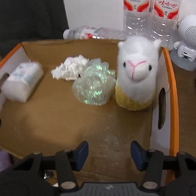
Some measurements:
> For the log: distance between pixel x=108, y=61 and the white robot speaker at x=192, y=37?
about 0.187 meters
> Estimate the camera's range to the crumpled white tissue at x=70, y=67.
about 0.258 meters
> Tell me the distance between the camera and the white robot speaker at x=192, y=37.
about 0.224 meters
> From this vantage point, how far off is the open cardboard box at x=171, y=88?
about 0.157 meters
> what is distance of pixel x=108, y=61 to the camera
about 0.267 meters
